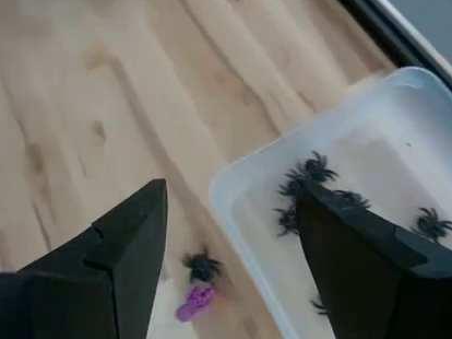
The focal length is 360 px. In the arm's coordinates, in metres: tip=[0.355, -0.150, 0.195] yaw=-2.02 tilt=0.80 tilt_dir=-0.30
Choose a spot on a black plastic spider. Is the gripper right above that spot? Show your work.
Black plastic spider: pixel (204, 267)
Where the gripper would land: (253, 262)
Gap right in the image ≈ -0.039 m
Gap up in the image ≈ -0.003 m
Image right, in the arm's axes = (cos(yaw), sin(yaw)) = (cos(-2.02), sin(-2.02)) = (-0.434, -0.901)
Image up, in the arm's axes = (-sin(yaw), cos(yaw)) = (0.901, -0.434)
Move = gap right × image right + gap up × image up = -0.039 × (-0.434, -0.901) + (-0.003) × (0.901, -0.434) = (0.014, 0.036) m
Goal = tip + move = (0.355, -0.150) + (0.014, 0.036) = (0.369, -0.114) m
Distance to move = √(0.014² + 0.036²) = 0.039 m
Lined up (within 0.02 m)? 0.039 ≥ 0.02, so no
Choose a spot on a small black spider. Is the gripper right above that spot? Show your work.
Small black spider: pixel (313, 170)
Where the gripper would land: (253, 262)
Gap right in the image ≈ 0.055 m
Gap up in the image ≈ 0.074 m
Image right, in the arm's axes = (cos(yaw), sin(yaw)) = (cos(-2.02), sin(-2.02)) = (-0.434, -0.901)
Image up, in the arm's axes = (-sin(yaw), cos(yaw)) = (0.901, -0.434)
Move = gap right × image right + gap up × image up = 0.055 × (-0.434, -0.901) + 0.074 × (0.901, -0.434) = (0.043, -0.082) m
Goal = tip + move = (0.355, -0.150) + (0.043, -0.082) = (0.398, -0.232) m
Distance to move = √(0.043² + (-0.082)²) = 0.093 m
Lined up (within 0.02 m)? 0.093 ≥ 0.02, so no
